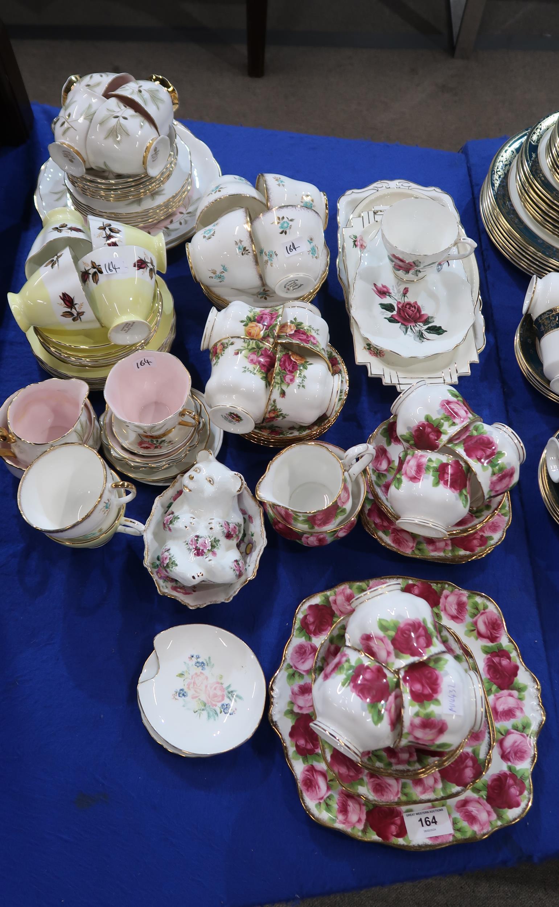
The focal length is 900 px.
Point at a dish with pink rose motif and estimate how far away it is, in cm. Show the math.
Pixel: (501, 694)
Edge pixels: (272, 683), (534, 754)
Apparent span = sqrt((534 - 272)^2 + (754 - 683)^2) = 271 px
True span: about 23.9 cm
Depth = focal length * true span / apparent span = 900 * 23.9 / 271 = 79.4 cm
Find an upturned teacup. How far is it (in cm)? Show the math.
Pixel: (357, 704)
Edge pixels: (340, 648), (370, 750)
Apparent span = sqrt((370 - 340)^2 + (750 - 648)^2) = 106 px
True span: about 8.2 cm
Depth = focal length * true span / apparent span = 900 * 8.2 / 106 = 69.6 cm
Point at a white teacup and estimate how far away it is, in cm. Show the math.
Pixel: (71, 492)
Edge pixels: (17, 491), (134, 495)
Apparent span = sqrt((134 - 17)^2 + (495 - 491)^2) = 117 px
True span: about 10.9 cm
Depth = focal length * true span / apparent span = 900 * 10.9 / 117 = 83.8 cm
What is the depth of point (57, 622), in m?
0.865
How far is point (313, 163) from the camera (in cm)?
109.8
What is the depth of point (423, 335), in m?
0.923
